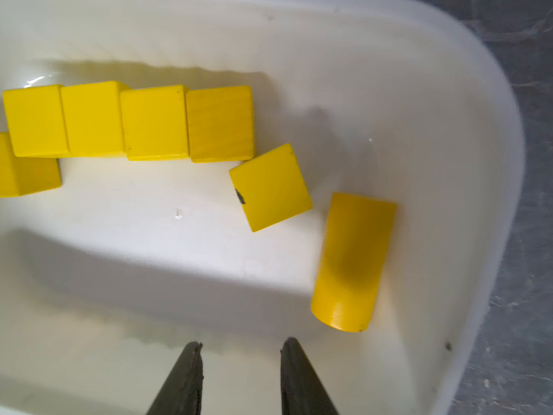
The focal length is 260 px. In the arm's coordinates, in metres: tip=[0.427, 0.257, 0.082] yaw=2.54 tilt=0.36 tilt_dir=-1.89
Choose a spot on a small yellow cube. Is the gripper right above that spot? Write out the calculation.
Small yellow cube: at (268, 181)
Spot straight below the gripper: (250, 290)
Gap right in the image ≈ 0.009 m
Gap up in the image ≈ 0.062 m
Image right, in the arm's axes = (cos(yaw), sin(yaw)) = (cos(2.54), sin(2.54)) = (-0.824, 0.566)
Image up, in the arm's axes = (-sin(yaw), cos(yaw)) = (-0.566, -0.824)
Move = gap right * image right + gap up * image up = 0.009 * (-0.824, 0.566) + 0.062 * (-0.566, -0.824) = (-0.043, -0.046) m
New position = tip + move = (0.427, 0.257) + (-0.043, -0.046) = (0.384, 0.211) m
Distance to move = sqrt((-0.043)^2 + (-0.046)^2) = 0.063 m
Lined up (within 0.02 m)? 0.063 >= 0.02, so no
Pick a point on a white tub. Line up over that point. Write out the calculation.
White tub: at (45, 298)
Spot straight below the gripper: (250, 290)
Gap right in the image ≈ -0.132 m
Gap up in the image ≈ -0.008 m
Image right, in the arm's axes = (cos(yaw), sin(yaw)) = (cos(2.54), sin(2.54)) = (-0.824, 0.566)
Image up, in the arm's axes = (-sin(yaw), cos(yaw)) = (-0.566, -0.824)
Move = gap right * image right + gap up * image up = -0.132 * (-0.824, 0.566) + (-0.008) * (-0.566, -0.824) = (0.113, -0.068) m
New position = tip + move = (0.427, 0.257) + (0.113, -0.068) = (0.540, 0.189) m
Distance to move = sqrt(0.113^2 + (-0.068)^2) = 0.132 m
Lined up before the move (within 0.02 m)? 0.132 >= 0.02, so no
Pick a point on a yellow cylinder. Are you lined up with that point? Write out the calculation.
Yellow cylinder: at (361, 217)
Spot straight below the gripper: (250, 290)
Gap right in the image ≈ 0.053 m
Gap up in the image ≈ 0.046 m
Image right, in the arm's axes = (cos(yaw), sin(yaw)) = (cos(2.54), sin(2.54)) = (-0.824, 0.566)
Image up, in the arm's axes = (-sin(yaw), cos(yaw)) = (-0.566, -0.824)
Move = gap right * image right + gap up * image up = 0.053 * (-0.824, 0.566) + 0.046 * (-0.566, -0.824) = (-0.070, -0.008) m
New position = tip + move = (0.427, 0.257) + (-0.070, -0.008) = (0.357, 0.249) m
Distance to move = sqrt((-0.070)^2 + (-0.008)^2) = 0.070 m
Lined up (within 0.02 m)? 0.070 >= 0.02, so no
